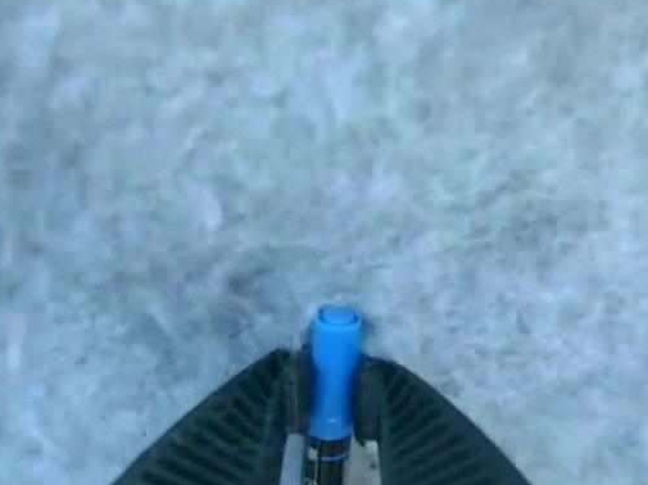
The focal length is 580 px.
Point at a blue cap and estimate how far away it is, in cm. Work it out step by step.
Location: (335, 340)
Endpoints: (334, 306), (334, 439)
Apparent size = 439 - 306 = 133 px
Real size ≈ 2.7 cm
Depth = focal length · real size / apparent size = 580 · 2.7 / 133 = 11.8 cm
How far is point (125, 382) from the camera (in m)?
0.129
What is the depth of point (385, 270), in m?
0.116
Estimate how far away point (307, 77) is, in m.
0.102
